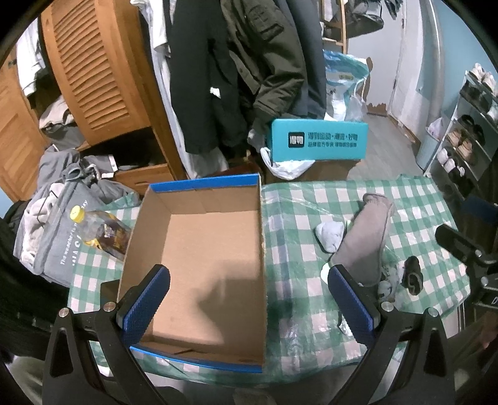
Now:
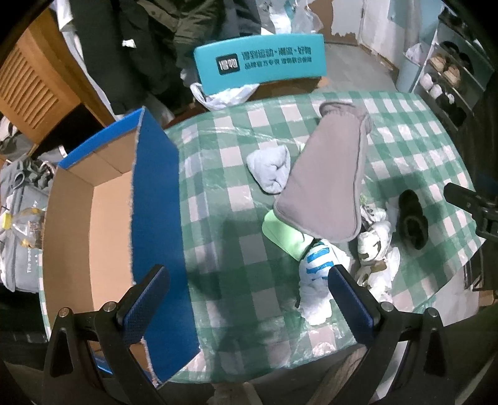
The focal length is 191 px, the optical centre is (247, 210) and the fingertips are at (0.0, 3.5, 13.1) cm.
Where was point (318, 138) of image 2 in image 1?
[362, 220]
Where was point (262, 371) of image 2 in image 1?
[312, 369]
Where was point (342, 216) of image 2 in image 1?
[370, 270]
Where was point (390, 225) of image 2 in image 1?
[398, 278]
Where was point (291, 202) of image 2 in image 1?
[342, 259]
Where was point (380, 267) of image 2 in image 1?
[391, 300]
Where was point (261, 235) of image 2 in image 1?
[320, 279]
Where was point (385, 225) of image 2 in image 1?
[395, 277]
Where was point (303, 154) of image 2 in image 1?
[352, 229]
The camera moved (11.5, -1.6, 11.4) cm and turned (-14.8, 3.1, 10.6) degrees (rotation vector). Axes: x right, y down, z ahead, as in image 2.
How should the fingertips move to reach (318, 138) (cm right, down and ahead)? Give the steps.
Same point in image 1: (362, 220)
Lens distortion: too large to triangulate
Depth ~ 22.2 cm
Right of the camera ~ 9.2 cm
Down from the camera ~ -9.2 cm
From the fingertips = (right, down, depth) - fingertips = (9.2, -9.2, 22.2) - (0.0, 3.5, 13.1) = (9.2, -12.7, 9.1) cm
Would closing now pinch that exact spot? no
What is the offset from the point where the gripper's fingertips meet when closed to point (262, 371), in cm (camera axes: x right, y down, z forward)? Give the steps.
Same point in image 1: (312, 369)
Lens distortion: too large to triangulate
Depth ~ 16.5 cm
Right of the camera ~ 1.8 cm
Down from the camera ~ 18.9 cm
From the fingertips = (right, down, depth) - fingertips = (1.8, 18.9, 16.5) - (0.0, 3.5, 13.1) = (1.8, 15.4, 3.4) cm
Would closing now pinch that exact spot? no
